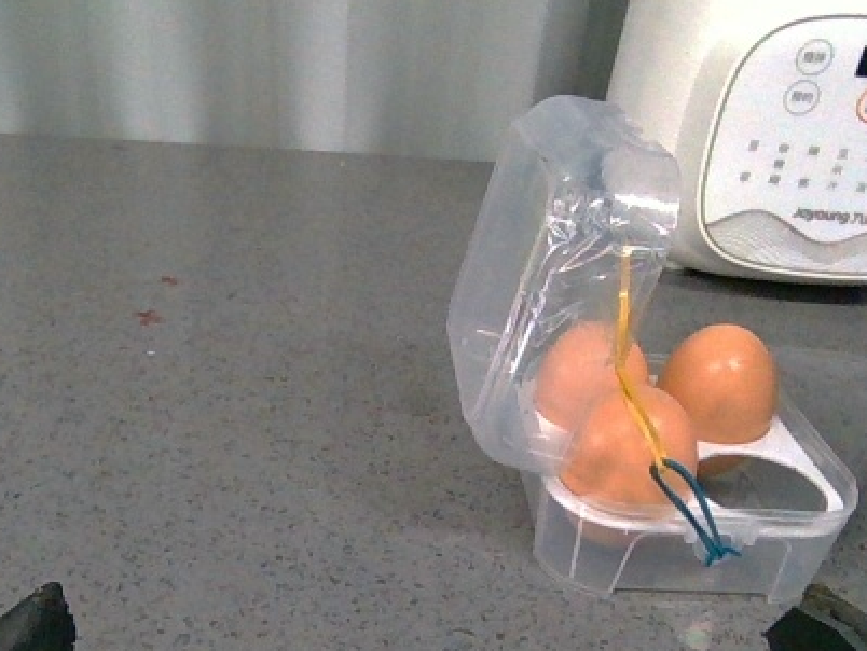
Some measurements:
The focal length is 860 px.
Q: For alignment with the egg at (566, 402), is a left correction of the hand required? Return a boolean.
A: False
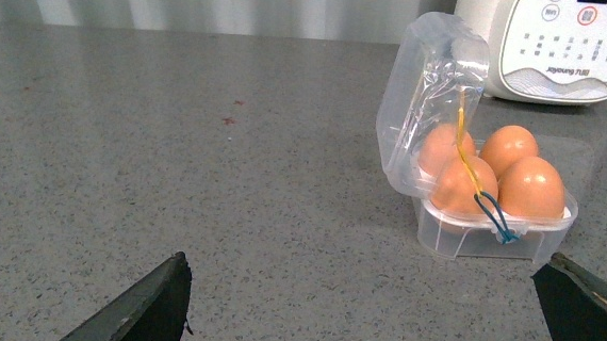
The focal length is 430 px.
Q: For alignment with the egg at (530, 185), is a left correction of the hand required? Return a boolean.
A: False
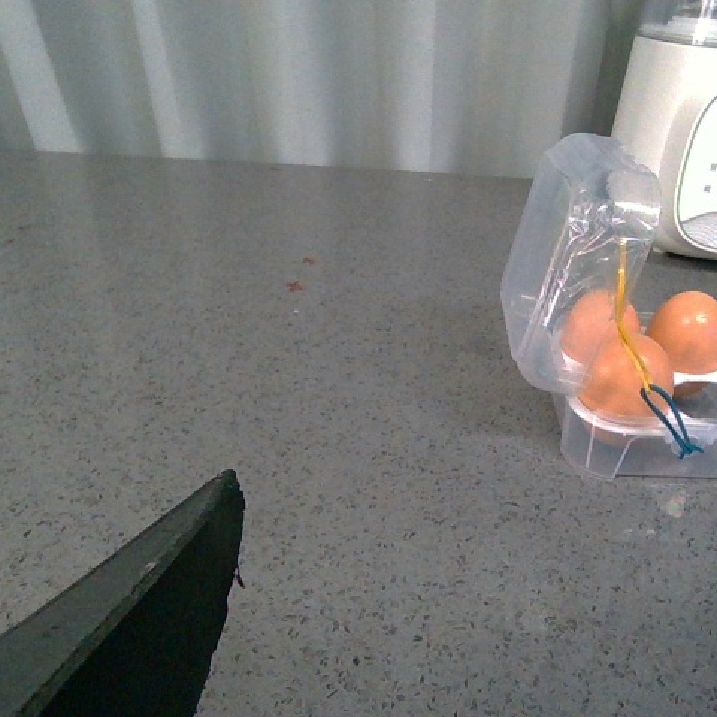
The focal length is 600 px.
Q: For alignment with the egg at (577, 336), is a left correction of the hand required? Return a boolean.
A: False
